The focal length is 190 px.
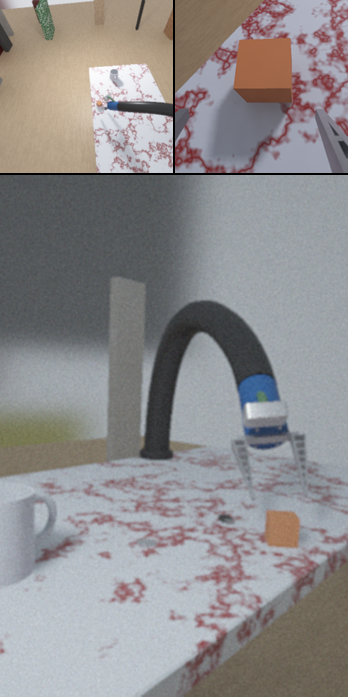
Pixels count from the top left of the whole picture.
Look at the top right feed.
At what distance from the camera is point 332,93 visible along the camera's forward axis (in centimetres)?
14.7

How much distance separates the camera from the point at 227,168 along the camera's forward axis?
144mm

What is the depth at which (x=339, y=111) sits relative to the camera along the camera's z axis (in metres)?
0.142

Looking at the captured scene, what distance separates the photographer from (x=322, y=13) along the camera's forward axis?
173mm

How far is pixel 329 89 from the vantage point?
149 millimetres

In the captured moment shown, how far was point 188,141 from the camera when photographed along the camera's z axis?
0.156 m

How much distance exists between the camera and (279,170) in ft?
0.450

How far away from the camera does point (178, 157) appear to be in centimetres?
15.4

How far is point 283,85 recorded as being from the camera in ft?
0.385
